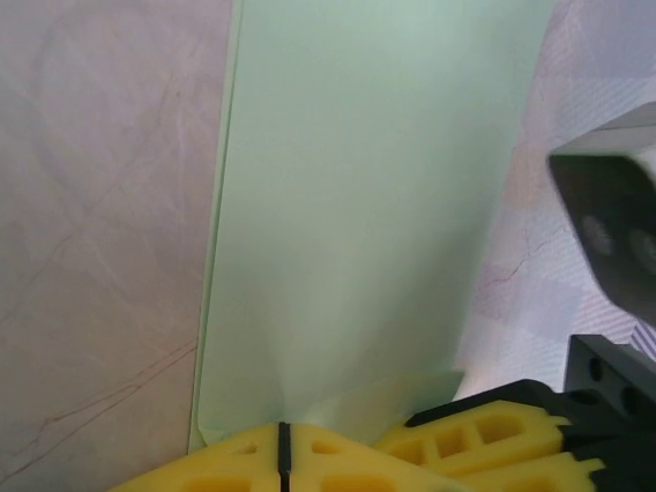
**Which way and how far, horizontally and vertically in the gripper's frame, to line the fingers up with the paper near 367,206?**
right: 0.7 inches, up: 1.8 inches

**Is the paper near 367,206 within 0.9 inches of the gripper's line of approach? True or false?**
false

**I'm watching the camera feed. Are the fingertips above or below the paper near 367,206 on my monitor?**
below

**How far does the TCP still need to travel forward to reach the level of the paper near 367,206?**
0.8 inches

